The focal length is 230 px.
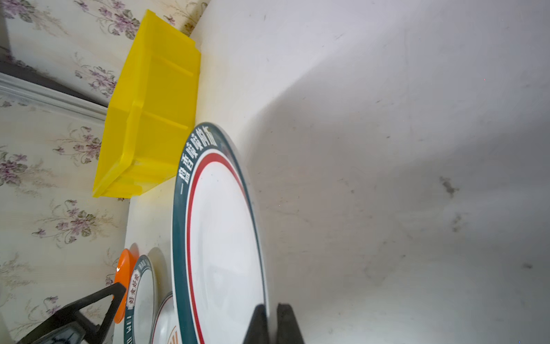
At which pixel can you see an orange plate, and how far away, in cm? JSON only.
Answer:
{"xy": [122, 268], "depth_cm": 53.5}

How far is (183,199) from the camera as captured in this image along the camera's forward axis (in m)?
0.206

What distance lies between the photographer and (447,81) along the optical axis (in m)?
0.134

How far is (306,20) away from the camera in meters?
0.234

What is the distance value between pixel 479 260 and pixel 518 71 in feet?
0.277

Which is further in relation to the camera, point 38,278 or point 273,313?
point 38,278

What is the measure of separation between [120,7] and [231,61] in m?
0.366

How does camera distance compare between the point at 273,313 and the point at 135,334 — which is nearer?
the point at 273,313

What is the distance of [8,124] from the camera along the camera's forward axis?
596mm

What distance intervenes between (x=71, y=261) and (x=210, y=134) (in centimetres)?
71.3

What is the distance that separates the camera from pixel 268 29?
28.2 cm

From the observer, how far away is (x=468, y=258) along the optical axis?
111mm

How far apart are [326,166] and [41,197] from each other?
77.9cm

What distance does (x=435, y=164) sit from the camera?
0.129 metres

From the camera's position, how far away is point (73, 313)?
0.275m

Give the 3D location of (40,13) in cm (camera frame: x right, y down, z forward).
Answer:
(-52.1, -32.8, 52.3)

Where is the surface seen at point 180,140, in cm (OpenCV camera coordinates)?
(-15.2, -4.6, 37.3)

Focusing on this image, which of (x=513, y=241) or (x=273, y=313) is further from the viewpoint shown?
(x=513, y=241)
